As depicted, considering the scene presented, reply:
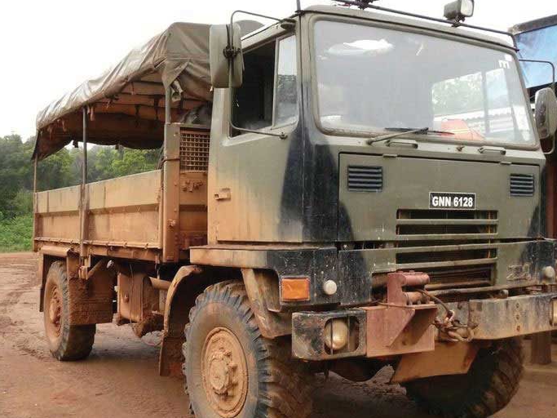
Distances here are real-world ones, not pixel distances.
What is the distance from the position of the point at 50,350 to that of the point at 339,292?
523 centimetres

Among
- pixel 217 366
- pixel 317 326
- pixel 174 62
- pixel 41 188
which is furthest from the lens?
pixel 41 188

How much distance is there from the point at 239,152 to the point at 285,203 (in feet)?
2.13

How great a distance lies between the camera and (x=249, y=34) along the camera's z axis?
4.77 meters

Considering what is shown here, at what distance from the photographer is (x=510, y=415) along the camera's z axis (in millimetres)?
5703

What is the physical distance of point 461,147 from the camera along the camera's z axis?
453 centimetres

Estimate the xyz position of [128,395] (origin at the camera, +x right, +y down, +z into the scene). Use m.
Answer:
(-1.38, 1.72, 6.29)

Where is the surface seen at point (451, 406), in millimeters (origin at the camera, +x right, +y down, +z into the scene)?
(1355, 1553, 5485)

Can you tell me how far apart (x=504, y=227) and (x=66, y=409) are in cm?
385

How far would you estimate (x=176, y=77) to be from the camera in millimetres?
5319

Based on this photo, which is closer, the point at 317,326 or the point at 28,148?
the point at 317,326

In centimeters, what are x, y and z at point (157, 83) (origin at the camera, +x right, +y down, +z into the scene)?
(-116, -120, 654)

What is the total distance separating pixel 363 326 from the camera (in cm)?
389

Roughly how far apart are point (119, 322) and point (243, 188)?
3.16 m

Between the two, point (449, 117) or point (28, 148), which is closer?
point (449, 117)

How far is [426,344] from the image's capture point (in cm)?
396

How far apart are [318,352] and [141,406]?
2.73 metres

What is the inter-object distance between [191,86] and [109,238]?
6.29 feet

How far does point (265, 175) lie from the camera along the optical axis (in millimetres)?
4340

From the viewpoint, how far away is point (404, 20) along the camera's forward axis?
4.64 metres

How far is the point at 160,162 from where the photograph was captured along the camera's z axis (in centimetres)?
570

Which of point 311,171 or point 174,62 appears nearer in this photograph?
point 311,171

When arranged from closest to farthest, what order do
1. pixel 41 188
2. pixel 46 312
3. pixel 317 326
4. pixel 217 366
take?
1. pixel 317 326
2. pixel 217 366
3. pixel 46 312
4. pixel 41 188
